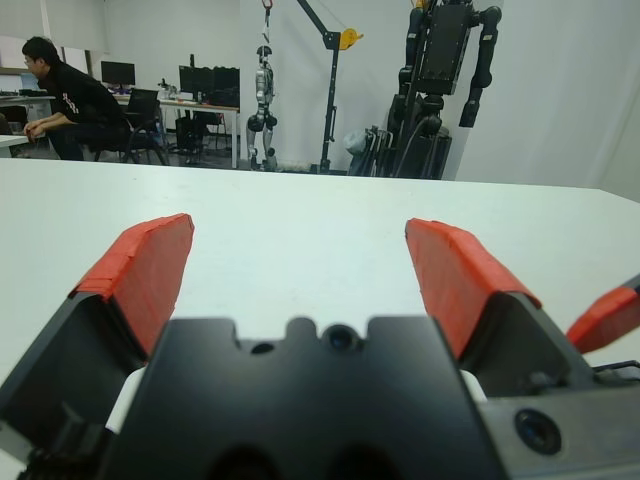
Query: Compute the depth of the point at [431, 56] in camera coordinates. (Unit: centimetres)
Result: ~244.1 cm
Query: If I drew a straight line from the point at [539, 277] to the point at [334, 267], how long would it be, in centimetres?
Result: ~25.1 cm
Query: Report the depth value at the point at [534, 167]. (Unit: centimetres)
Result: ~324.2 cm
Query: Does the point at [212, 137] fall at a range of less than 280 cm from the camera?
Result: no
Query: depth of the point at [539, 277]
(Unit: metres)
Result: ~0.359 m
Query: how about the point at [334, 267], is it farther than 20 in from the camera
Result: no
